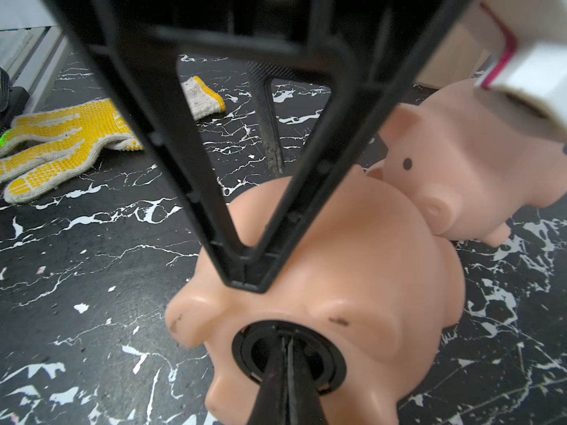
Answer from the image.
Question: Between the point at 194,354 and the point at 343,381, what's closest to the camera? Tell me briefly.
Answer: Closer: the point at 343,381

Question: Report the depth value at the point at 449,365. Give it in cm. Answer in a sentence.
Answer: It's 14.9 centimetres away.

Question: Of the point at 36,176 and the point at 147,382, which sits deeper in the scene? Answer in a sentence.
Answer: The point at 36,176 is deeper.

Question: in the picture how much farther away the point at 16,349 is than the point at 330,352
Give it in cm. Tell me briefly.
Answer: Around 7.5 centimetres deeper.

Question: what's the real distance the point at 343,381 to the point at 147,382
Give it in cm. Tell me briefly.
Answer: Estimated: 12.7 centimetres.

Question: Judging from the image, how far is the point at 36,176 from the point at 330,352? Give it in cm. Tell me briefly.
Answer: Somewhere around 29.0 centimetres.

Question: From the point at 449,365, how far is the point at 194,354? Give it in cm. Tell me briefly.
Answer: Best guess: 16.3 centimetres.

